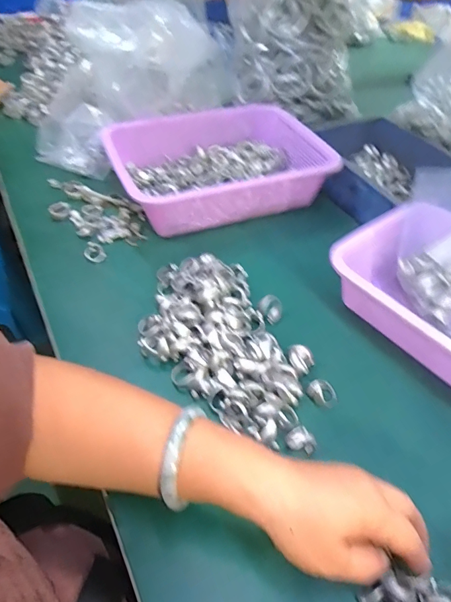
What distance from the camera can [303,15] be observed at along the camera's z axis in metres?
0.68

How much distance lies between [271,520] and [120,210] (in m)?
0.46

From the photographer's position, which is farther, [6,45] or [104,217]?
[6,45]

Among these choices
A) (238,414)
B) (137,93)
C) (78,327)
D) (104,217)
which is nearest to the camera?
(238,414)

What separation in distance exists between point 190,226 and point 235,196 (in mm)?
73

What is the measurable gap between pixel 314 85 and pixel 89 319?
0.55 meters

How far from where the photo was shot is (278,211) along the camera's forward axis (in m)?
0.61

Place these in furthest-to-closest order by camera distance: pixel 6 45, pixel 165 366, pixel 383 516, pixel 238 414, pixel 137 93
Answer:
pixel 6 45
pixel 137 93
pixel 165 366
pixel 238 414
pixel 383 516

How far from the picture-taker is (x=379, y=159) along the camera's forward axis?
0.69m

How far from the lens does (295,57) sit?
691 mm

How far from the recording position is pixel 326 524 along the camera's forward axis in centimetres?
25.1

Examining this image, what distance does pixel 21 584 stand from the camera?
0.679 feet

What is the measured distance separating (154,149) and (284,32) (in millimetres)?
295

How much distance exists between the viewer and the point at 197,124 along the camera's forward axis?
0.66m

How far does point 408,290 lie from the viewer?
473mm

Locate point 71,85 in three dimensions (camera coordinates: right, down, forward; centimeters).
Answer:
(-27.2, -38.0, 73.1)

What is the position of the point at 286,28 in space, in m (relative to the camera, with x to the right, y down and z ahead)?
(0.101, -0.452, 0.689)

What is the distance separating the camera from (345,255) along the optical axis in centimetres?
46.4

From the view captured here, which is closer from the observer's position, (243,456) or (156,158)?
(243,456)

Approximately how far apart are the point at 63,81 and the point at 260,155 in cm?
41.0

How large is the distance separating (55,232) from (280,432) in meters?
0.41

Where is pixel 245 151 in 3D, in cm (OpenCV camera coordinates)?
(3.0, -23.0, 63.9)

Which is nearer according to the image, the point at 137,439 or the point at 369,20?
the point at 137,439
